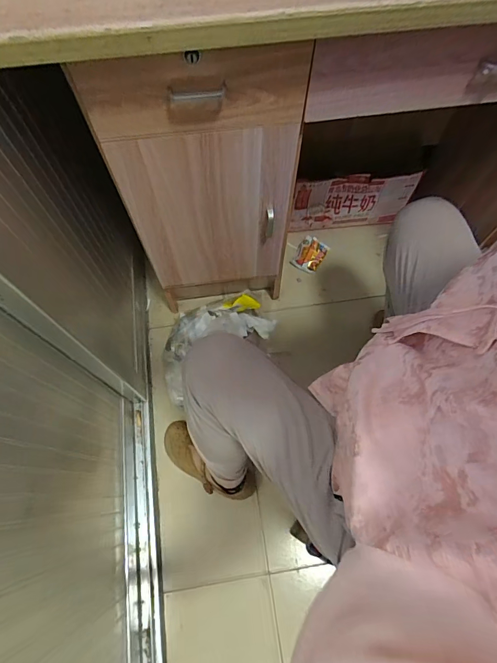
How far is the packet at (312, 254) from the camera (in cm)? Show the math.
Edge pixels: (315, 236), (296, 268)
True size ≈ 10.4 cm
Apparent size = sqrt((315 - 296)^2 + (268 - 236)^2) = 37 px
Focal length ≈ 380 px
Distance from the camera = focal length * true size / apparent size = 380 * 10.4 / 37 = 106.8 cm
